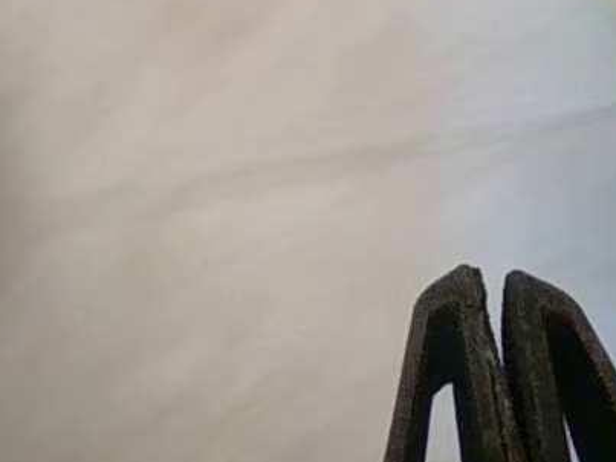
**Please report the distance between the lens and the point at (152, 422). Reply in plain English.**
Measured from the camera, the point at (152, 422) is 65.0 cm away.

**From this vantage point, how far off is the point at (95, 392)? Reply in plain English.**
Relative to the camera, the point at (95, 392) sits at a depth of 65.1 cm.

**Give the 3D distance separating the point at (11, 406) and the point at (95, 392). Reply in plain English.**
A string stretched from the point at (11, 406) to the point at (95, 392) would measure 5.4 cm.

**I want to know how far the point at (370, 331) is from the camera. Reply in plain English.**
The camera depth at the point at (370, 331) is 64.5 cm.

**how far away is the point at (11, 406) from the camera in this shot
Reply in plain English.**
Looking through the camera, the point at (11, 406) is about 65.3 cm away.

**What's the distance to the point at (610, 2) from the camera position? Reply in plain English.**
From where the picture was taken, the point at (610, 2) is about 63.8 cm away.

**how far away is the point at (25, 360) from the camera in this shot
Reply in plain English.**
Looking through the camera, the point at (25, 360) is about 65.2 cm away.

